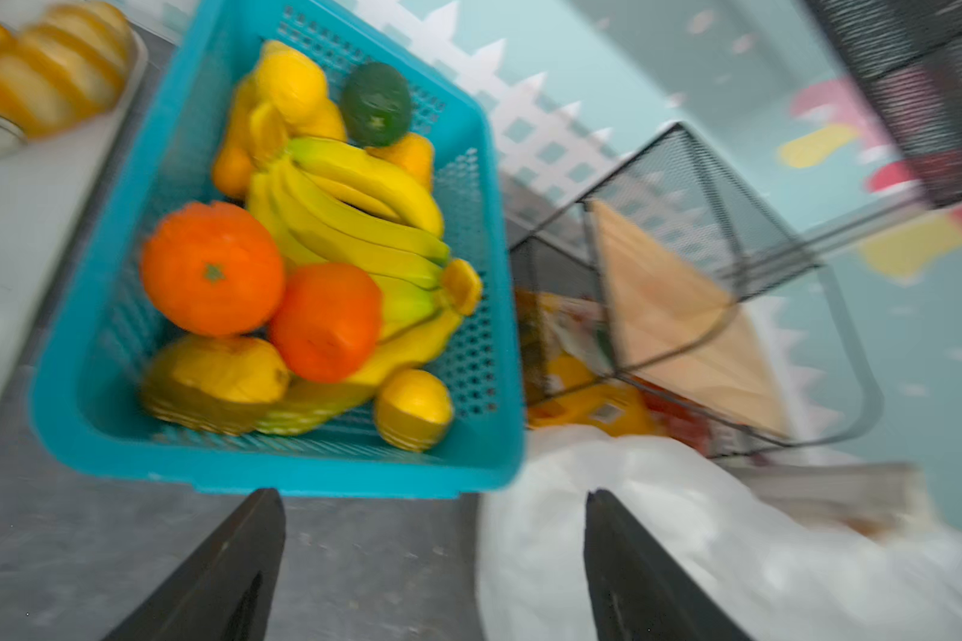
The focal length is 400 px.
Query: To tow the basket at [91, 422] toward the nearer side edge of the picture, do you pull it left?
Result: yes
Query: Which vertical edge of the picture, left or right, is nearest to the basket at [91, 422]?
Result: left
